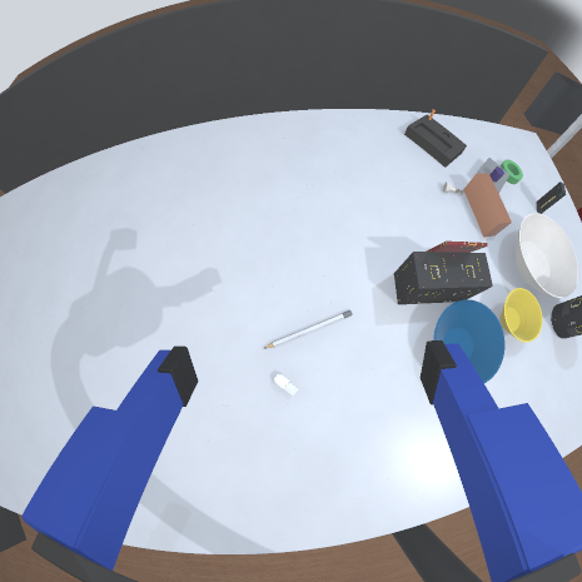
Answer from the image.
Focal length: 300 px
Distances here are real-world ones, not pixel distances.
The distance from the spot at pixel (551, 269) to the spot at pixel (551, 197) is 0.147 m.
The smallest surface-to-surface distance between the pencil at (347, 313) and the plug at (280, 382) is 0.034 m.
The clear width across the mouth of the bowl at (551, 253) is 0.152 m.
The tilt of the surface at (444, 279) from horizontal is 0 degrees.
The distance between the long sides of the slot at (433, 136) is 0.030 m.
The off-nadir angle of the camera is 16 degrees.
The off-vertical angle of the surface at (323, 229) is 90 degrees.
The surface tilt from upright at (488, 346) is 39 degrees.
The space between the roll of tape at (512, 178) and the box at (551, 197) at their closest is 0.057 m.
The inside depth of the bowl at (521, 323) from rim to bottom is 0.034 m.
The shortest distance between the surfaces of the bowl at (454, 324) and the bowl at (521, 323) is 0.012 m.
